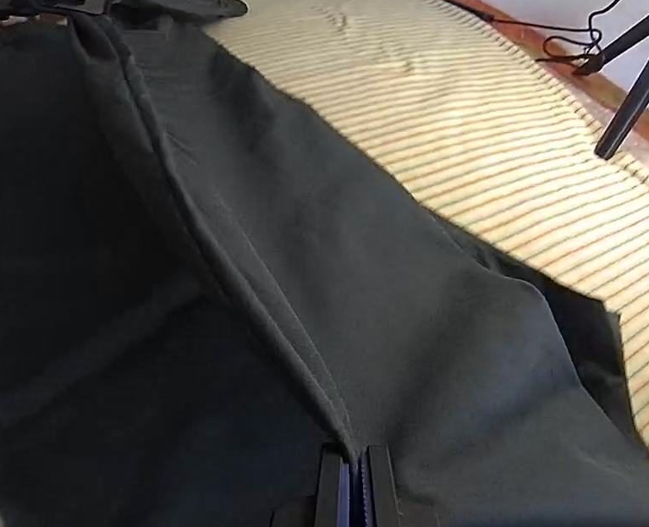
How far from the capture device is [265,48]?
0.420m

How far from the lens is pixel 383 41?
44.3 centimetres

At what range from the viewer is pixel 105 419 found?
19.7 centimetres

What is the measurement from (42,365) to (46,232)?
0.088m

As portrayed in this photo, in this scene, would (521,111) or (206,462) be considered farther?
(521,111)

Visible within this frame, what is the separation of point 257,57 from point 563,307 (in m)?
0.309

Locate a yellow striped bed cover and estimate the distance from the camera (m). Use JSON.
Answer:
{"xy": [596, 200], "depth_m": 0.334}

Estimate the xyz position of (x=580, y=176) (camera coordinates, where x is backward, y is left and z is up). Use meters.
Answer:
(-0.349, -0.186, 0.069)

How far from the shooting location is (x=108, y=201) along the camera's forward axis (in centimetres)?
27.7

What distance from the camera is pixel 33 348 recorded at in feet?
0.717

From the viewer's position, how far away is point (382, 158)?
33.3 cm

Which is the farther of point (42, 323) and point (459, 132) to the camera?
point (459, 132)

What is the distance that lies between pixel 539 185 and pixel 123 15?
0.343 m

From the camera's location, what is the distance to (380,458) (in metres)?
0.108

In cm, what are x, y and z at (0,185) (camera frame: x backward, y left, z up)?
(-28.9, 20.9, 5.6)

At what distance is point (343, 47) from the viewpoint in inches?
16.88

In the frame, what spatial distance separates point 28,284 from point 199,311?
102 mm

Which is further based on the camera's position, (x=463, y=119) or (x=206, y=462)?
(x=463, y=119)
